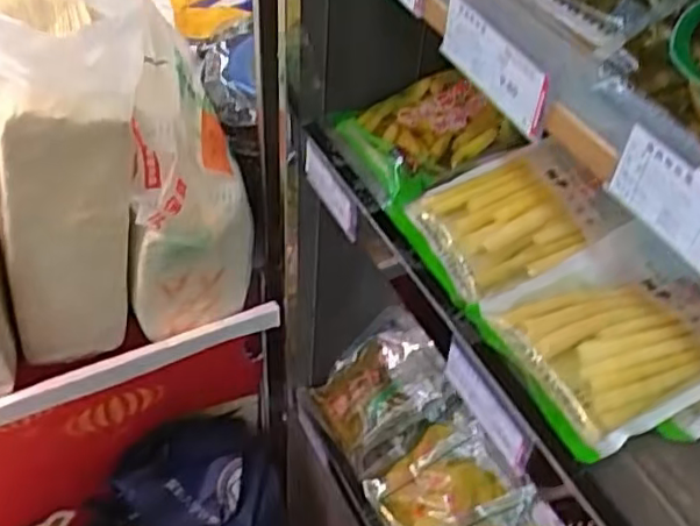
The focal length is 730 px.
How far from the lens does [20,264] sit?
2.538ft

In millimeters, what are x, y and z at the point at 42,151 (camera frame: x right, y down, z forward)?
(-283, -102, 671)

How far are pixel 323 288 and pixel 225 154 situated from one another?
23.3cm

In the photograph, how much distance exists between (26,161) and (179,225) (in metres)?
0.16

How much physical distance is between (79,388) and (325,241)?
0.34 m

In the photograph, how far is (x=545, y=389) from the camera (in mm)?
521

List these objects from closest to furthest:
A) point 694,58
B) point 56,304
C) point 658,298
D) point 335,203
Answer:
point 694,58, point 658,298, point 335,203, point 56,304

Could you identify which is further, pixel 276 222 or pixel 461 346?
pixel 276 222

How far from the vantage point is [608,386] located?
0.51 m

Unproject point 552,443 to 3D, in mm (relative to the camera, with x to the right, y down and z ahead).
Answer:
(137, 122, 494)

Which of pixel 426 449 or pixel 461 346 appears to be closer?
pixel 461 346

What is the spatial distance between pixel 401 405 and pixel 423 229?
0.41 m

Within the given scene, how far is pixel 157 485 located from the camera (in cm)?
101.6

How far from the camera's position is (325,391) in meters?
1.03

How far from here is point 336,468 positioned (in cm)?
100.5

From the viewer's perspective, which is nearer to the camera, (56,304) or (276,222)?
(56,304)

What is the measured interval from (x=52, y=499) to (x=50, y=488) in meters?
0.03

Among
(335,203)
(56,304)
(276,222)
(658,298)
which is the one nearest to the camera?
(658,298)

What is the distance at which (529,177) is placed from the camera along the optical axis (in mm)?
635

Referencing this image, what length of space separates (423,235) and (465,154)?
9.8 cm

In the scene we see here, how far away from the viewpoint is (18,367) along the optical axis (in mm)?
832

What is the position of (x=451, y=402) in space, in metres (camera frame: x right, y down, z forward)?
(0.142, 0.194, 1.020)

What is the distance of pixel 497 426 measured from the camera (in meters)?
0.52
